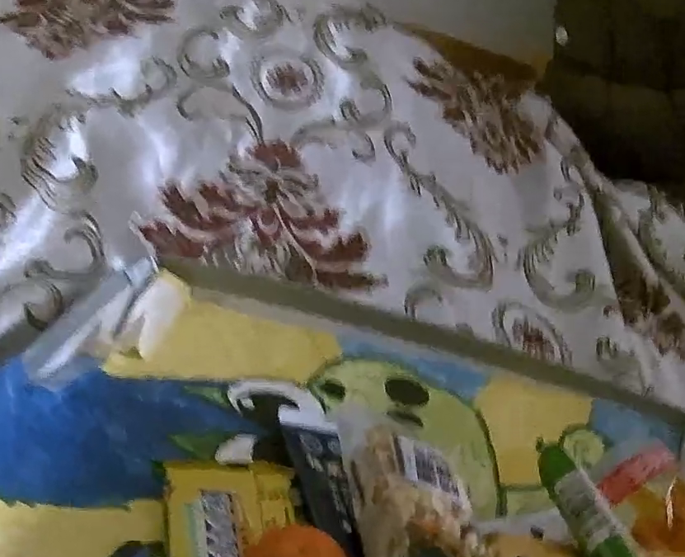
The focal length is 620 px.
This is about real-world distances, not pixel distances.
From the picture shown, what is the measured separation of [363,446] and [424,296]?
204mm

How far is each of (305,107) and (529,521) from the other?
37.7 cm

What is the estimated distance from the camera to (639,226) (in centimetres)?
57.3

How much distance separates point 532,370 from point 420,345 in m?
0.070

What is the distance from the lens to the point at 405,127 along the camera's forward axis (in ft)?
1.779

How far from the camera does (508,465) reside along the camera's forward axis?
0.297 metres

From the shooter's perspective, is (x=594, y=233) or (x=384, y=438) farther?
(x=594, y=233)

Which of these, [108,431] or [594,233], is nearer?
[108,431]

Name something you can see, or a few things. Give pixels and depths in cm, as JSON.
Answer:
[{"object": "tray", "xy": [435, 337], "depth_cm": 35.1}]

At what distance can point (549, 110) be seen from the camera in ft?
2.491

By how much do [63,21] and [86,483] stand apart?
425 millimetres

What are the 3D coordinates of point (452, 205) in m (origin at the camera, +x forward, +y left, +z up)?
(0.512, -0.093, 0.064)

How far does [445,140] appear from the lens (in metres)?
0.549

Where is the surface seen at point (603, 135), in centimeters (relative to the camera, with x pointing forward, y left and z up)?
(71.5, -33.0, 19.3)

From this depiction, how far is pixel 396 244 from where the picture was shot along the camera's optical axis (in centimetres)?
46.5

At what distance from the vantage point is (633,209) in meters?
0.594

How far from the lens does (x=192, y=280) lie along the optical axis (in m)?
0.355

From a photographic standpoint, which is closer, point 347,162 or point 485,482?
point 485,482
